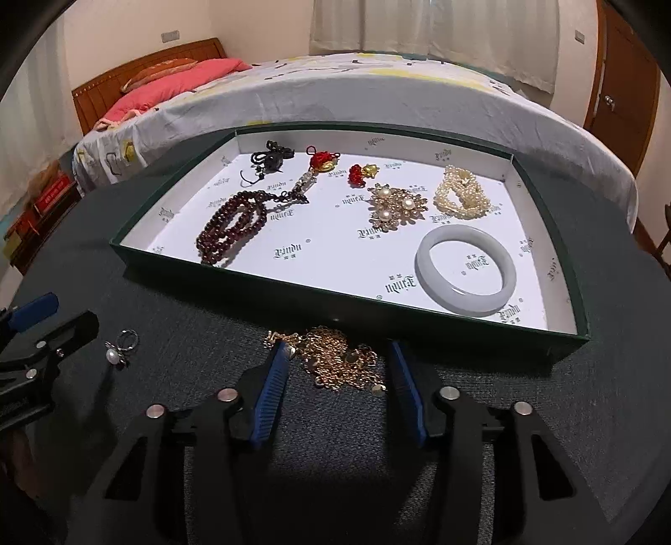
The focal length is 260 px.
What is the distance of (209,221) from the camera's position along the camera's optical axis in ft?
0.654

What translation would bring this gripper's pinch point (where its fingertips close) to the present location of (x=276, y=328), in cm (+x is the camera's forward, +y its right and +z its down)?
(0.7, -3.5, -1.1)

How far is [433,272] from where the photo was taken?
0.475 ft

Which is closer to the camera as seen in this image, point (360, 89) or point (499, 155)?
point (499, 155)

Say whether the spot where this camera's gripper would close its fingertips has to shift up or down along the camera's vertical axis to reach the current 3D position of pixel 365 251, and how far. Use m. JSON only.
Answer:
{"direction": "up", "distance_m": 0.056}

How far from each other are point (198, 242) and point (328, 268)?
4.06 inches

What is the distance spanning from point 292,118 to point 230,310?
418 millimetres

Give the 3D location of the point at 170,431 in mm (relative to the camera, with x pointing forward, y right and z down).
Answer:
(57, -53, 47)

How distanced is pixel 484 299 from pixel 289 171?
0.694 feet

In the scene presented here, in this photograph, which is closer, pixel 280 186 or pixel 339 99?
pixel 280 186

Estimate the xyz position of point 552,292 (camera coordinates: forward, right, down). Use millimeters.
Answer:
(124, 138, 8)

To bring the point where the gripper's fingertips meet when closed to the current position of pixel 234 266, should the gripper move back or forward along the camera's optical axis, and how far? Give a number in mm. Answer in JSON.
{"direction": "forward", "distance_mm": 35}

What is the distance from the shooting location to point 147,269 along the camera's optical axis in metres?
0.151

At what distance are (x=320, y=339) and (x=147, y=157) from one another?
2.679ft

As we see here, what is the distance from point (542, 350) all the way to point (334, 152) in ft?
0.865

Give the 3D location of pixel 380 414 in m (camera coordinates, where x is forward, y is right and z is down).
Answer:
(0.106, 0.019, 0.061)

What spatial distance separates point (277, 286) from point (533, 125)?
0.472 metres

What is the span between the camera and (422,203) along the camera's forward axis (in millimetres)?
183

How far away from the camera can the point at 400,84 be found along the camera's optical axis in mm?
325

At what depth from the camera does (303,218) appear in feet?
0.625

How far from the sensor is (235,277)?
116 millimetres

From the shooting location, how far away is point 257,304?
0.134 meters

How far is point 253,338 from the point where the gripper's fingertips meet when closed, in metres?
0.049

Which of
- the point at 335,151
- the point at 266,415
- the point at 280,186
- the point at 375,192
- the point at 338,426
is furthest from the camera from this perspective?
the point at 335,151

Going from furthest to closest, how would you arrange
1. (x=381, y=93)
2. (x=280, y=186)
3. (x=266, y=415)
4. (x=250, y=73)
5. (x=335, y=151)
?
1. (x=250, y=73)
2. (x=381, y=93)
3. (x=335, y=151)
4. (x=280, y=186)
5. (x=266, y=415)

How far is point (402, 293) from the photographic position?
14.5cm

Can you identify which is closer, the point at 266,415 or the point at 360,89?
the point at 266,415
